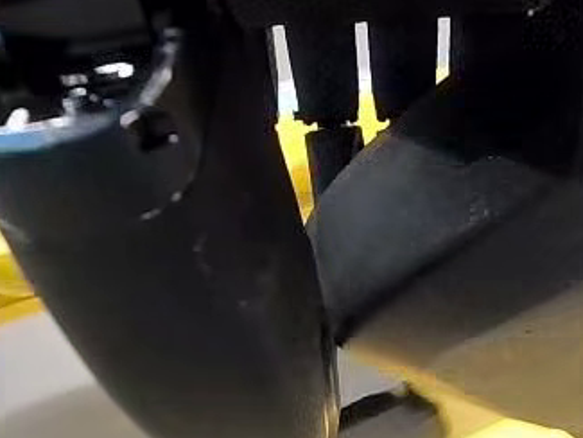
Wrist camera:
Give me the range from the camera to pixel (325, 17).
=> Maybe 6.3 cm.
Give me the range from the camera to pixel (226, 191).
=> Maybe 6.3 cm.
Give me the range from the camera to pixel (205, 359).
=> Maybe 7.2 cm.
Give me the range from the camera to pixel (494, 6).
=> Maybe 6.1 cm.
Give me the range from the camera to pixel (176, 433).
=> Maybe 8.1 cm.
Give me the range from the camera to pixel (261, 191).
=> Maybe 6.7 cm.
